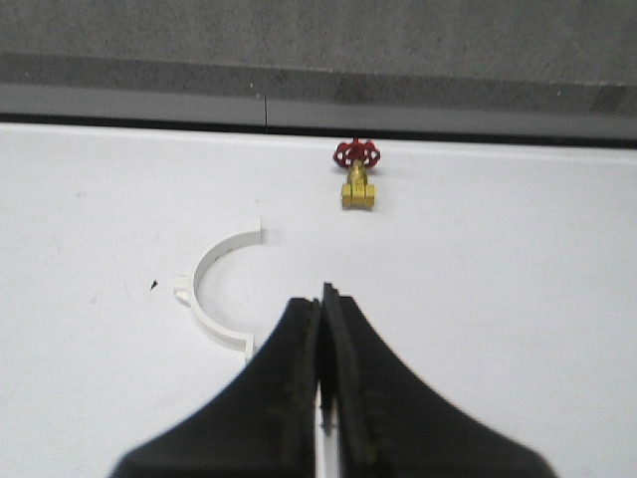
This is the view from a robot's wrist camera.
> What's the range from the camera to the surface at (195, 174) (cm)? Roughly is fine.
54 centimeters
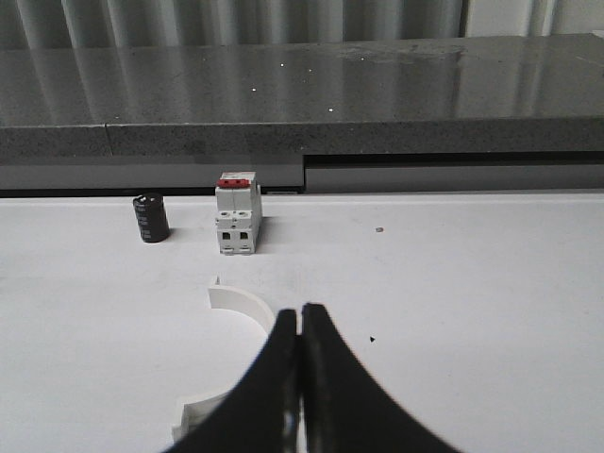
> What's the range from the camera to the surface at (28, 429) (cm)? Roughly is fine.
30 centimeters
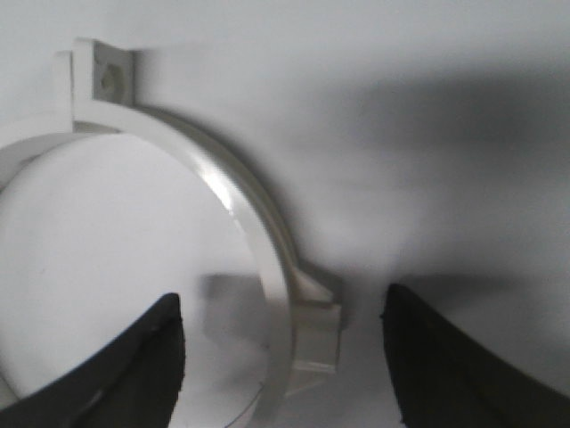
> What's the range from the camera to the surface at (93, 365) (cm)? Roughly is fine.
8 centimeters
